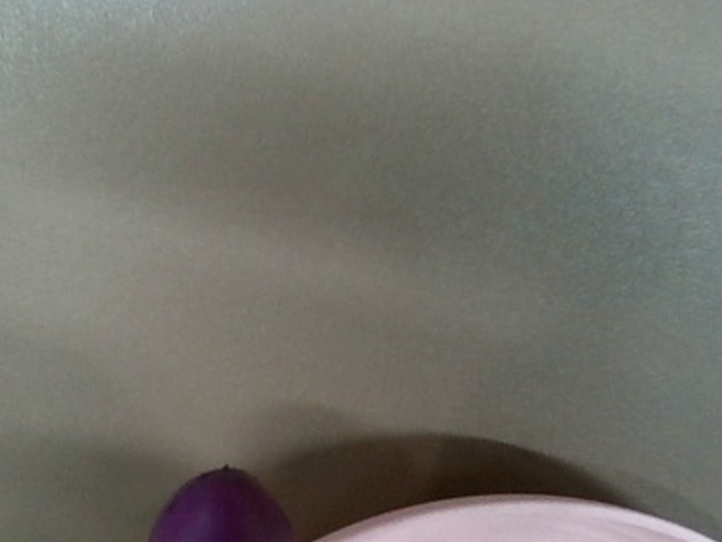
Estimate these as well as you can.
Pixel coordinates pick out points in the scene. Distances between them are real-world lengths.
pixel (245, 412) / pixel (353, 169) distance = 6.6 centimetres
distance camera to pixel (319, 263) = 18.8 centimetres
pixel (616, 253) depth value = 19.8 centimetres
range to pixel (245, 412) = 19.4 centimetres
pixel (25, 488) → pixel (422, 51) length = 14.6 centimetres
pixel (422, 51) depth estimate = 18.1 centimetres
